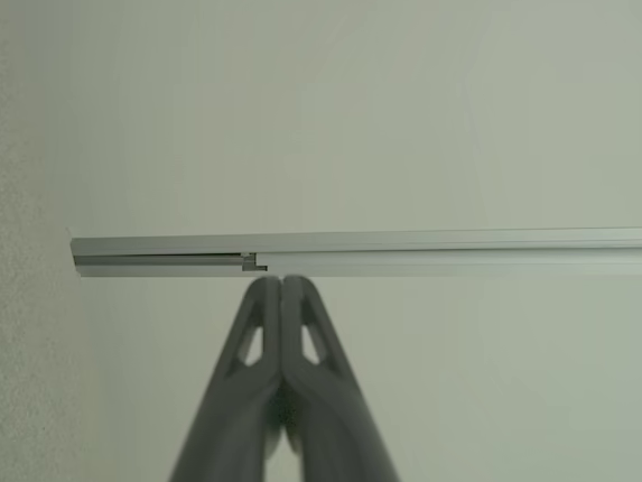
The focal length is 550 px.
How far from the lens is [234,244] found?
752mm

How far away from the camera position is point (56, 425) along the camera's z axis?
361mm

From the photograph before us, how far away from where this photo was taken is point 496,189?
2.404 ft

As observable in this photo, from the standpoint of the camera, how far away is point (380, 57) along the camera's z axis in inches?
25.78

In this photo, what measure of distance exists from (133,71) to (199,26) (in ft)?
0.313

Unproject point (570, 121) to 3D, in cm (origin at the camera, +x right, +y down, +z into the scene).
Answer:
(31.0, -14.9, 69.8)

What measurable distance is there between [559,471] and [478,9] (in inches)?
30.45

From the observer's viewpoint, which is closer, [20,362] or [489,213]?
[20,362]

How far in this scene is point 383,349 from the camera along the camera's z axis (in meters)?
0.838

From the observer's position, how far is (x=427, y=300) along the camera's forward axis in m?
0.805

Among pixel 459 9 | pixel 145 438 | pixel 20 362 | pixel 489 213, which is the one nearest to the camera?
pixel 20 362

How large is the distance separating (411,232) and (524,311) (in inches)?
8.64

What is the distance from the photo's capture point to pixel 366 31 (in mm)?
642

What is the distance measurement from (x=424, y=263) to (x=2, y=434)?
59.1cm

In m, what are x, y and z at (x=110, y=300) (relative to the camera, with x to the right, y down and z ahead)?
(-0.303, 0.085, 0.783)

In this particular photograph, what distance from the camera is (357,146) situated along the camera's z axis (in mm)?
698

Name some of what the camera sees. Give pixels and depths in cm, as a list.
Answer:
- pale metal rail (531,249): 77.6 cm

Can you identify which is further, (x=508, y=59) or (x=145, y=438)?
(x=145, y=438)
